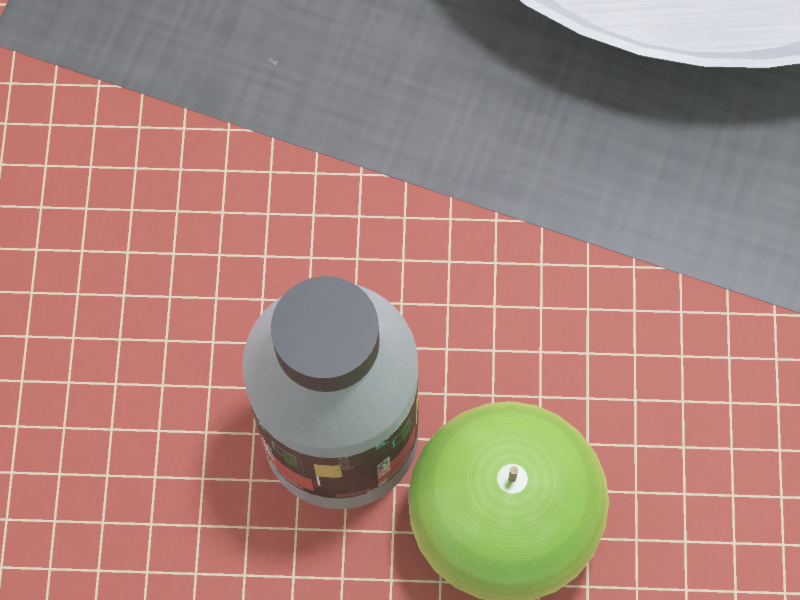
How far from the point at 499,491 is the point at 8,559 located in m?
0.168

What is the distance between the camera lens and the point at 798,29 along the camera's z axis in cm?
65.3

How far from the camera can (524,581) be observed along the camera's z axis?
1.802 feet

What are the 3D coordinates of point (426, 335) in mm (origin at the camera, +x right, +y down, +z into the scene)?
(9, 12, 620)

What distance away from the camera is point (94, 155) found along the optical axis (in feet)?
2.114

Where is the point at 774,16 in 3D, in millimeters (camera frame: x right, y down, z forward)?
(134, -102, 655)

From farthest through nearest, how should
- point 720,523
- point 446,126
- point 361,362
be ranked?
point 446,126 > point 720,523 > point 361,362

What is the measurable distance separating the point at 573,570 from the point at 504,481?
38 mm

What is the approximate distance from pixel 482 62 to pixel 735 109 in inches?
3.59

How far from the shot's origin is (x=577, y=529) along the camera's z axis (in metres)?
0.548

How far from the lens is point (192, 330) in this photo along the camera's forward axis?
2.040 feet

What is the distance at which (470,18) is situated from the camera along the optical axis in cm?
66.1

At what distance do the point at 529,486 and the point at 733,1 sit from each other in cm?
21.5

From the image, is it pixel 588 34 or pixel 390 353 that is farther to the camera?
pixel 588 34

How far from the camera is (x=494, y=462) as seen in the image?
546mm

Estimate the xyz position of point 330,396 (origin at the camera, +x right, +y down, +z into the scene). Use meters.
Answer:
(-0.020, 0.027, 0.516)

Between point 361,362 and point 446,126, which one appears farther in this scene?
point 446,126

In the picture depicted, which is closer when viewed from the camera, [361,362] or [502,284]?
[361,362]

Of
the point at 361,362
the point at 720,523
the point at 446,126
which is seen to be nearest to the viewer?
the point at 361,362

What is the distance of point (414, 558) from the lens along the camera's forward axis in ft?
1.950

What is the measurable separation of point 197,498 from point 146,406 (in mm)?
37

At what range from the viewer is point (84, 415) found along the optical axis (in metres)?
0.612

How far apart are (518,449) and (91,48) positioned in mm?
228
